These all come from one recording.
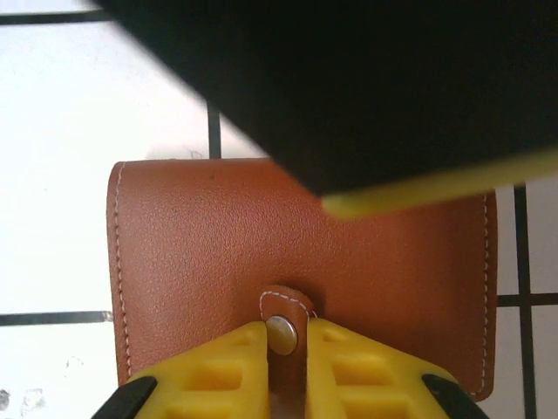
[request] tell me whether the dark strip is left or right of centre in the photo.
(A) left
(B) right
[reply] (A)
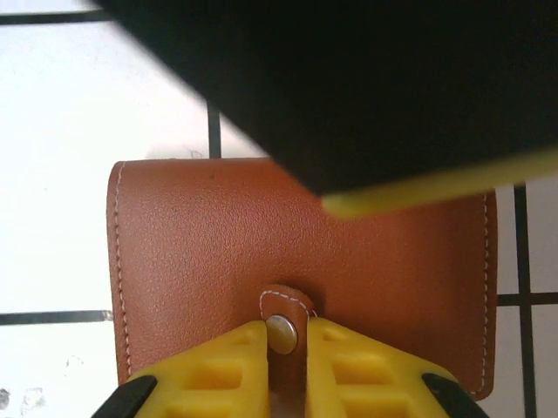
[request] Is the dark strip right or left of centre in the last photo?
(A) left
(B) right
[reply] (A)
